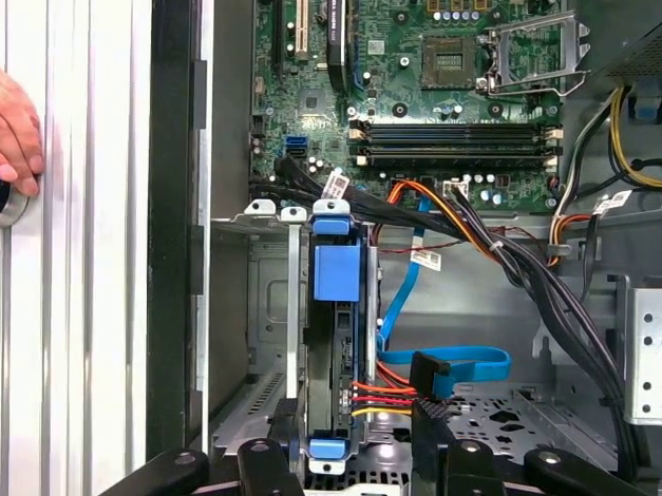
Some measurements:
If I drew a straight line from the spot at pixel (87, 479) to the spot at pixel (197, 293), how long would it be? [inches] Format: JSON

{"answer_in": 11.8}

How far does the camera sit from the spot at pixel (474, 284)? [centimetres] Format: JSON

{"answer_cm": 34.8}

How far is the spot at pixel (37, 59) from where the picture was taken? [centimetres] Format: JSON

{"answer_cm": 38.2}

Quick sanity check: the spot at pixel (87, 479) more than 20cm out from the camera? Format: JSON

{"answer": true}

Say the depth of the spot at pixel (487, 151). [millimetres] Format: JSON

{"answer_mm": 319}

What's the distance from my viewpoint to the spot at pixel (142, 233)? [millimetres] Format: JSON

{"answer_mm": 371}

